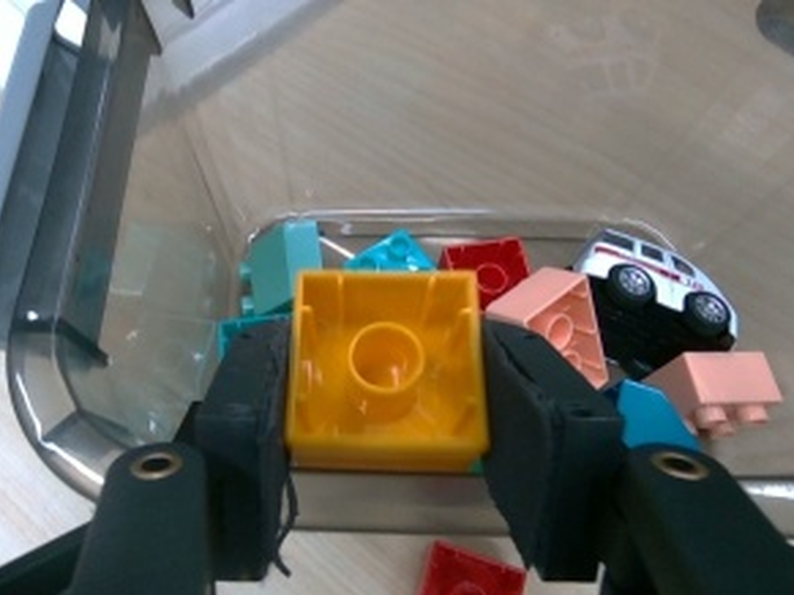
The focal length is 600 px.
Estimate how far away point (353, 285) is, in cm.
10.0
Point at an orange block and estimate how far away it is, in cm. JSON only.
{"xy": [547, 307], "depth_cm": 20.7}
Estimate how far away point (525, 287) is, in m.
0.217
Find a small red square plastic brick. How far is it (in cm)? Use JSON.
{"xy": [470, 590], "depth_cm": 19.8}
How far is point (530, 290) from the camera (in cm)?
21.5
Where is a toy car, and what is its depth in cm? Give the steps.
Pixel: (664, 309)
Endpoints: (635, 239), (678, 354)
Span in the image = √((678 - 635)² + (354 - 239)²) = 123 px
True span ≈ 4.6 cm
Distance from the camera = focal length · true span / span in the image = 600 · 4.6 / 123 = 22.4 cm
